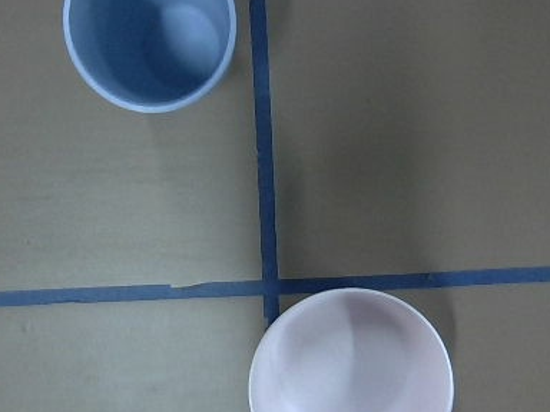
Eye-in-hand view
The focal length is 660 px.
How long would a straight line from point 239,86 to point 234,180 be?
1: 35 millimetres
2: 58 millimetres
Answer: 2
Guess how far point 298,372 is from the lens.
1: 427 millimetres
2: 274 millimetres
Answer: 1
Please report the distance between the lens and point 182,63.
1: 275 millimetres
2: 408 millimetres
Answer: 2
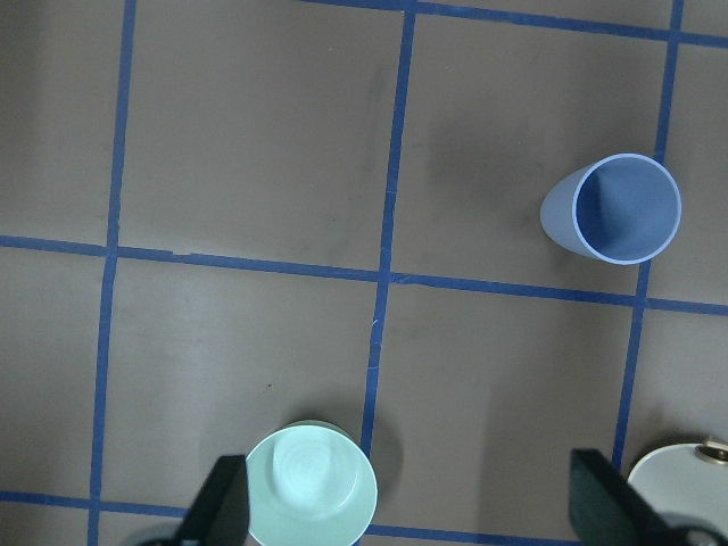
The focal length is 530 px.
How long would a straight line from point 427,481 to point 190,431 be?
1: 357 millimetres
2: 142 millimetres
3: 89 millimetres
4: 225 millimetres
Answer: 4
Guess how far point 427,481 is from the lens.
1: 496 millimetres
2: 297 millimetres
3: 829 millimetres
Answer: 1
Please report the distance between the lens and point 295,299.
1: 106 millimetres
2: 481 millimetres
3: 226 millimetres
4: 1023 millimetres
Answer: 2
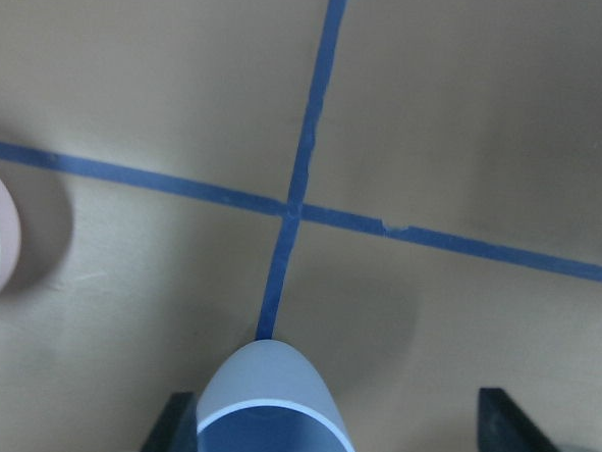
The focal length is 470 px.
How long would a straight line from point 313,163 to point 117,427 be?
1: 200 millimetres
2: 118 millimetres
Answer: 1
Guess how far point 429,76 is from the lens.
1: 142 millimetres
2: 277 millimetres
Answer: 2
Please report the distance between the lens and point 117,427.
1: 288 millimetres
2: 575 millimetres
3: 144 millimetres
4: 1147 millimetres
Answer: 1
